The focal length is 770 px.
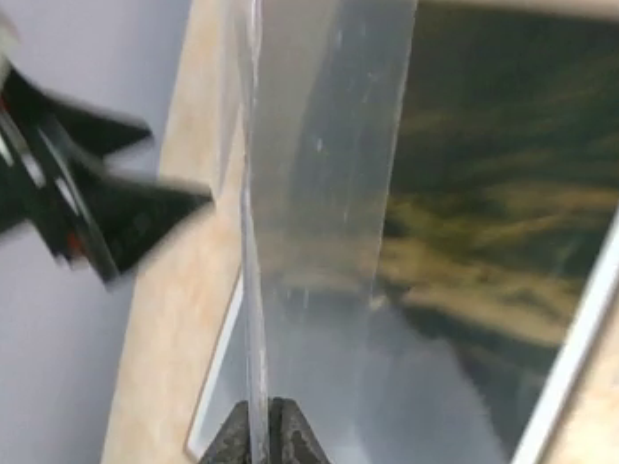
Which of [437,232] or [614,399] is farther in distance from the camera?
[437,232]

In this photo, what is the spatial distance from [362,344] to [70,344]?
407mm

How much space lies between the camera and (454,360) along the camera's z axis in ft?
1.472

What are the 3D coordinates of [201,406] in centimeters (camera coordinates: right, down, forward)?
(-9.3, 14.9, 64.2)

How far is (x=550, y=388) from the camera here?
15.68 inches

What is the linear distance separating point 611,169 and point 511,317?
93 mm

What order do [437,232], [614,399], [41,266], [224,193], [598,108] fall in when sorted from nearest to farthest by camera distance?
[614,399], [598,108], [437,232], [224,193], [41,266]

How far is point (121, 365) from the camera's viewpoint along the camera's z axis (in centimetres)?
76.4

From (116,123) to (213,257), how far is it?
0.584ft

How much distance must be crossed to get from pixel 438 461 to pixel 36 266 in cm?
48.2

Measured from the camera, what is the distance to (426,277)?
0.476m

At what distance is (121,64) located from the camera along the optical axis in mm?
784

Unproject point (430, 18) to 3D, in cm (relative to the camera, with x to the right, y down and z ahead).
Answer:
(7.7, -13.6, 51.0)

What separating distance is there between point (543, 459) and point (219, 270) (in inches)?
13.32

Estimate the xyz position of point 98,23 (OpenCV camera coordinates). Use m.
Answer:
(-0.207, -0.202, 0.763)

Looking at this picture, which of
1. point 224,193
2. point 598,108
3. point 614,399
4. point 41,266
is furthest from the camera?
point 41,266

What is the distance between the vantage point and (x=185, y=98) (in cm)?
73.8

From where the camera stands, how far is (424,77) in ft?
1.654

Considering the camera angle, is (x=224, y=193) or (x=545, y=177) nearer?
(x=545, y=177)

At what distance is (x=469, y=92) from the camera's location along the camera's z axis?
0.475 metres

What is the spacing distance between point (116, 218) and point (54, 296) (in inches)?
14.86

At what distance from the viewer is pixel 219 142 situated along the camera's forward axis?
0.684 meters
